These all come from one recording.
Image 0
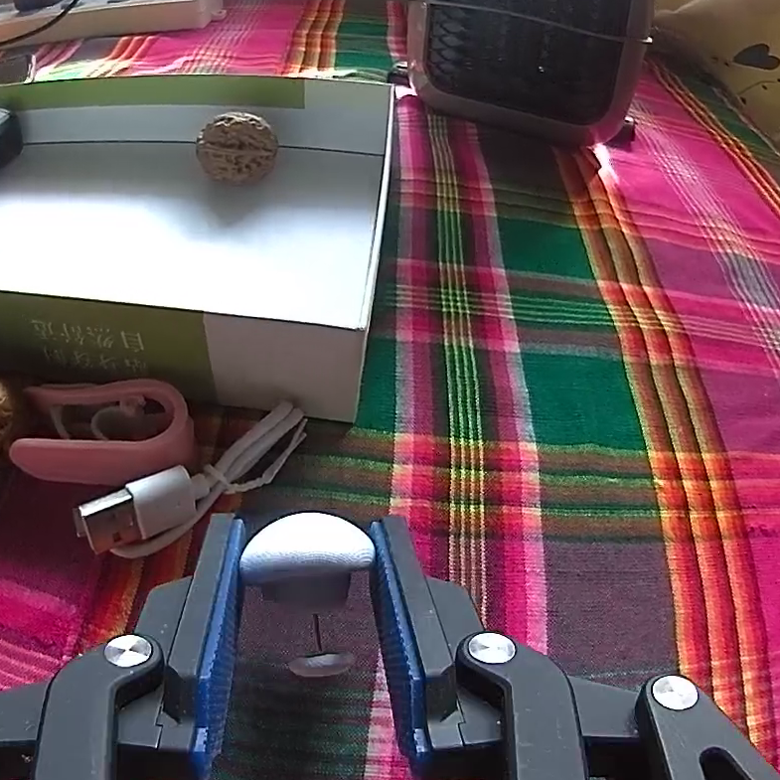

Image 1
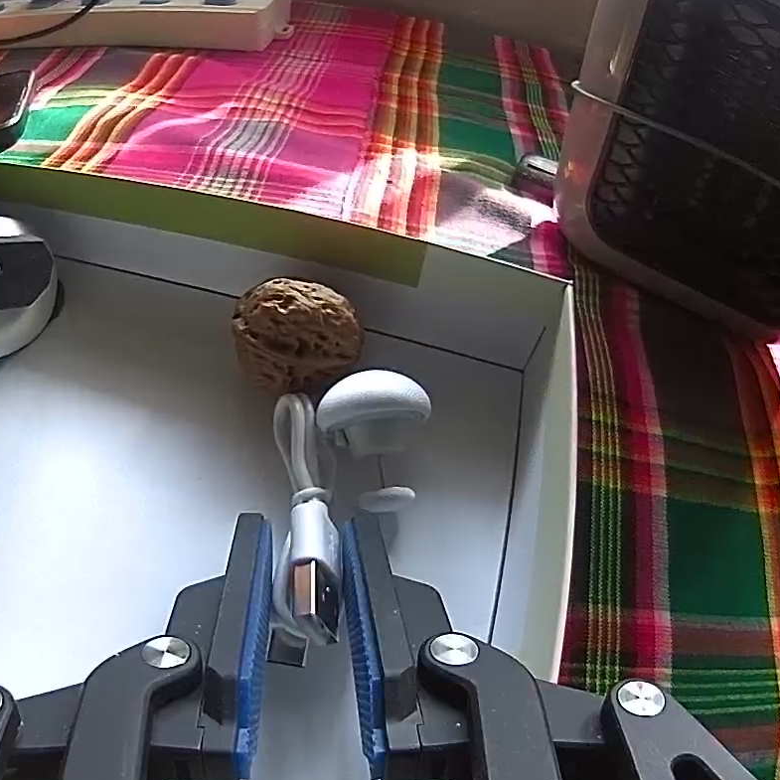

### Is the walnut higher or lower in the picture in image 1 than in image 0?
lower

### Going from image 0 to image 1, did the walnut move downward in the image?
yes

